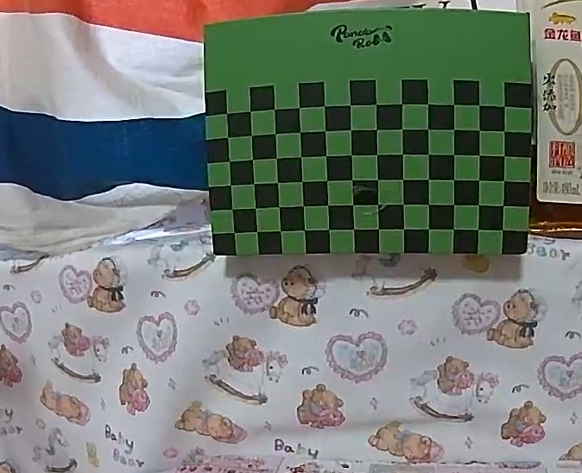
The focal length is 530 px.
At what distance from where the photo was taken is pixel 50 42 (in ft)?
1.056

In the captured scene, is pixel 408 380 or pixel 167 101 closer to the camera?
pixel 408 380

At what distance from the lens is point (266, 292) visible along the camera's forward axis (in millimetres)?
316

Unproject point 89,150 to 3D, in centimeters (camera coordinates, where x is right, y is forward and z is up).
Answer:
(-14.3, 35.6, 6.4)

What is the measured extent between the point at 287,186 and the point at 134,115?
5.48 inches

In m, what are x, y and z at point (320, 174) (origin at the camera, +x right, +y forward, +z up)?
(0.015, 0.277, 0.033)

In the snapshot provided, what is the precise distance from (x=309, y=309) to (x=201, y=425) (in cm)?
11.2

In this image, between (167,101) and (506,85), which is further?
(167,101)

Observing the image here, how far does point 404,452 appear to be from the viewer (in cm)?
31.8

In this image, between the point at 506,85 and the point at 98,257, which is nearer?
the point at 506,85

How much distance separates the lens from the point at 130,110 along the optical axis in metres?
0.349

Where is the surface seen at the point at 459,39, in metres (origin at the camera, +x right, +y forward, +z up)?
(0.082, 0.249, 0.104)

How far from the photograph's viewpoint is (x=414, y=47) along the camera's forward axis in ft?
0.835

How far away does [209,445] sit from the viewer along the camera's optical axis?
34.0cm

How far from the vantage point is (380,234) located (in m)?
0.278

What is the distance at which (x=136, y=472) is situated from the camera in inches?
13.31

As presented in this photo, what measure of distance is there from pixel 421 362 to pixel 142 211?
0.227m

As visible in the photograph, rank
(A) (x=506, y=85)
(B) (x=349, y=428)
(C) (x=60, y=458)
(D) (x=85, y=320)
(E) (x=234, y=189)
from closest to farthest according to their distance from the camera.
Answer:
(A) (x=506, y=85), (E) (x=234, y=189), (B) (x=349, y=428), (D) (x=85, y=320), (C) (x=60, y=458)

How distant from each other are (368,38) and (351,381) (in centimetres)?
19.8

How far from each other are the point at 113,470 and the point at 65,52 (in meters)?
0.296

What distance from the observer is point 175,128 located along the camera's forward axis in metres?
0.365

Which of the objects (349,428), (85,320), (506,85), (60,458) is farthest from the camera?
(60,458)

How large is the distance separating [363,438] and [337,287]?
10.2 centimetres
